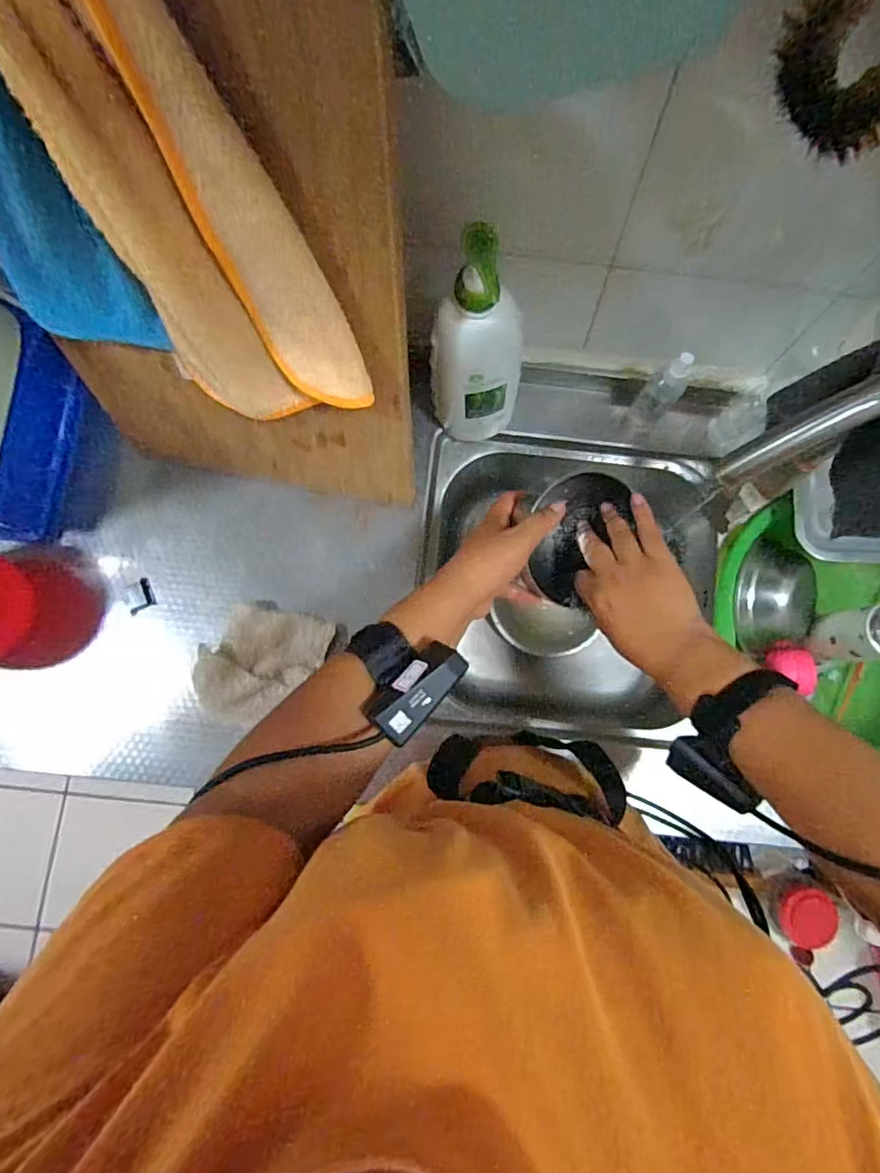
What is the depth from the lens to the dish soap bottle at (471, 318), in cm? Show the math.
Opposite edges: (484, 222), (471, 442)
Real size across the view ≈ 21.4 cm
Apparent size = √((484 − 471)² + (442 − 222)²) = 220 px
Focal length ≈ 550 px
Depth = focal length × real size ÷ apparent size = 550 × 21.4 ÷ 220 = 53.5 cm
